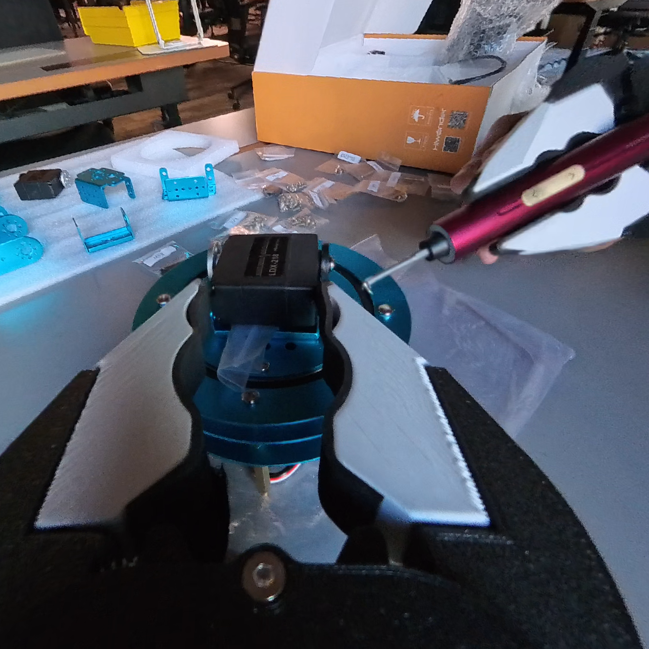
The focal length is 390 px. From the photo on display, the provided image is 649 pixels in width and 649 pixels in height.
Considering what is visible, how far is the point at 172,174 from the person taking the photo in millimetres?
426

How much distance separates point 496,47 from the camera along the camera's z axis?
563 millimetres

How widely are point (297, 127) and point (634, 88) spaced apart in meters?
0.373

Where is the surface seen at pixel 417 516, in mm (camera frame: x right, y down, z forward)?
(14, 31, 66)

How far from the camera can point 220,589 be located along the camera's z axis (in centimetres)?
4.9

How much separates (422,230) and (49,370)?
0.320 metres

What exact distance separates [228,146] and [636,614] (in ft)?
1.721

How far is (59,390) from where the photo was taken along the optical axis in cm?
22.2

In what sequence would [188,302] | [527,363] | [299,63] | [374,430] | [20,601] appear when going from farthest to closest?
[299,63], [527,363], [188,302], [374,430], [20,601]

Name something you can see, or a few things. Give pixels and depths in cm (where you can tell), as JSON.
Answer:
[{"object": "clear plastic bag", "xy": [486, 355]}, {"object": "screwdriver", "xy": [552, 203], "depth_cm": 18.9}, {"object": "blue round metal base assembly", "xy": [260, 416], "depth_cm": 13.3}, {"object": "open orange box", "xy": [364, 117], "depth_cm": 46.4}, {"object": "black servo", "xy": [40, 183], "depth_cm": 38.6}]

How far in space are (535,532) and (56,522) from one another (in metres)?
0.074

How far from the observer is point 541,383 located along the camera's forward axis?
247 millimetres

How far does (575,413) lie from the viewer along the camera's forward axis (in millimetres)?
234

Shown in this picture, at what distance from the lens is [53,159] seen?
0.497 metres

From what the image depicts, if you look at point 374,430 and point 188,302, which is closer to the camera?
point 374,430

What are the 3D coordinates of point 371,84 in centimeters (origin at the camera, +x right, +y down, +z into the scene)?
(4.7, -26.4, 44.0)

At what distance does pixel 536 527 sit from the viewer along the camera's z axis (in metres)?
0.067

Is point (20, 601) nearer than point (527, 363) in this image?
Yes
